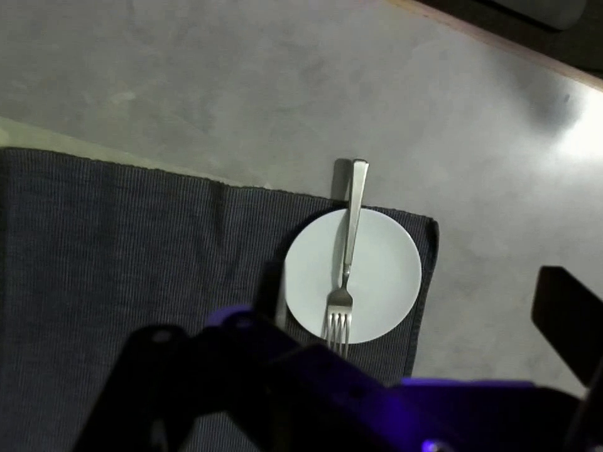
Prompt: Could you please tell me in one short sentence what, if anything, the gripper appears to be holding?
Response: The gripper does not appear to be holding anything.

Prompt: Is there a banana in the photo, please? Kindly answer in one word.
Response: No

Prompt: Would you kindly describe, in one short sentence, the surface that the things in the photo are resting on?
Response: They are on a smooth grey surface partly covered by a dark ribbed cloth.

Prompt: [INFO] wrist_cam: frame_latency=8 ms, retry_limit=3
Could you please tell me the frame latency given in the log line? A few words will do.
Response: 8 ms

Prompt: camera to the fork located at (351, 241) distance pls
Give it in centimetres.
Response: 45.4

